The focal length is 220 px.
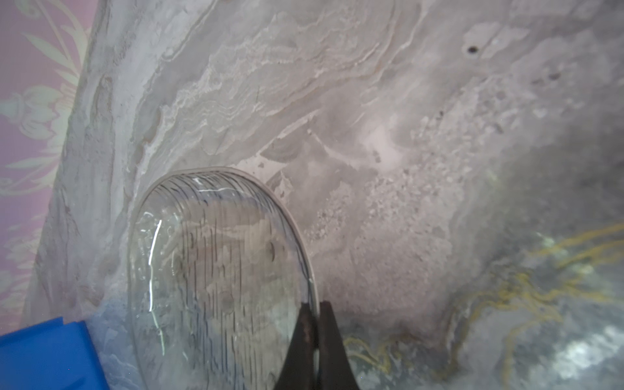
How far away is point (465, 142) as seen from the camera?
0.078 metres

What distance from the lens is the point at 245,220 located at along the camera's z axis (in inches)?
4.94

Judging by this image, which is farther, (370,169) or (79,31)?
(79,31)

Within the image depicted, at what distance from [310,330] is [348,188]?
0.175 feet

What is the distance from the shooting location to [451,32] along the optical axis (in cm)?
7.9

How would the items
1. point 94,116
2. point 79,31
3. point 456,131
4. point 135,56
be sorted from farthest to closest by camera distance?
point 79,31, point 94,116, point 135,56, point 456,131

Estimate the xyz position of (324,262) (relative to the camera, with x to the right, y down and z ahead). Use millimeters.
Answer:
(5, 32, 103)

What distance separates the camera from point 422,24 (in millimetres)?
83

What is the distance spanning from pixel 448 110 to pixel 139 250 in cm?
22.6

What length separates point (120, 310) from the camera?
0.195 m

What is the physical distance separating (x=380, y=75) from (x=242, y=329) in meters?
0.144

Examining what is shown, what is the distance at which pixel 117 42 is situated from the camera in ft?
0.626

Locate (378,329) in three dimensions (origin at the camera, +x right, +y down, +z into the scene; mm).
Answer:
(27, 55, 92)

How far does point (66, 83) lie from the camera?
0.829ft

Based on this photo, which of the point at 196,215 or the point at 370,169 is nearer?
the point at 370,169

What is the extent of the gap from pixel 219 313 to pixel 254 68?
13.8 cm

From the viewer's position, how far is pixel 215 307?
0.453 feet
